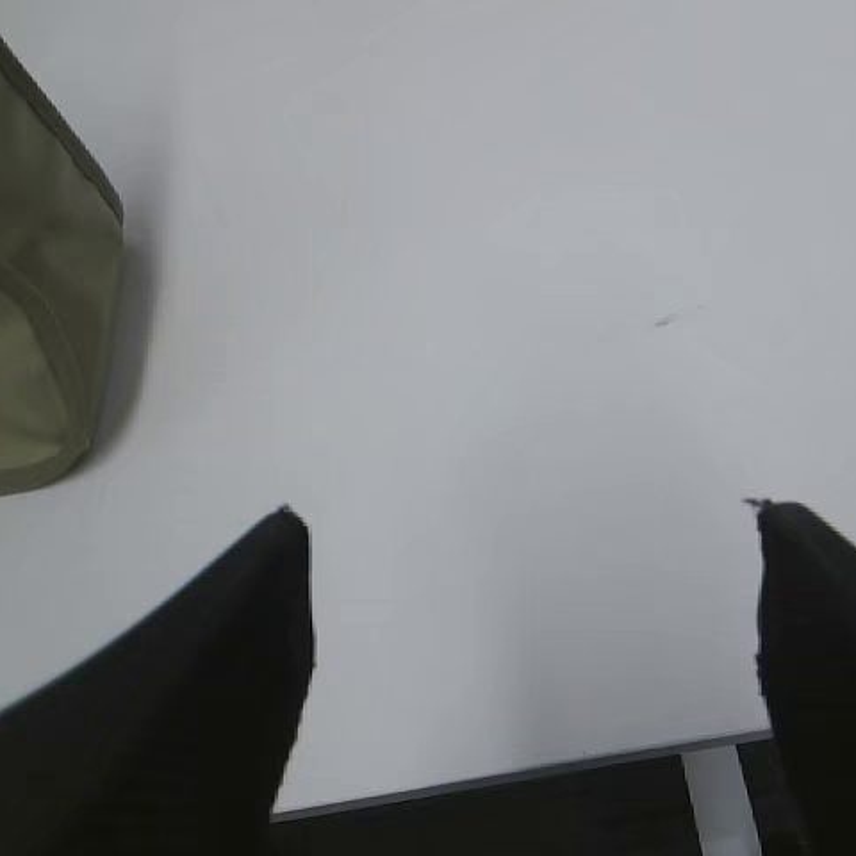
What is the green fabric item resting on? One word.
Table
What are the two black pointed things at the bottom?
Gripper fingers
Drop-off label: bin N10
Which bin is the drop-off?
Bin N10
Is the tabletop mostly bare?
Yes, mostly bare
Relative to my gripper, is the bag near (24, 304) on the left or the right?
left
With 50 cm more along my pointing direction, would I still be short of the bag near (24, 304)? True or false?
False.
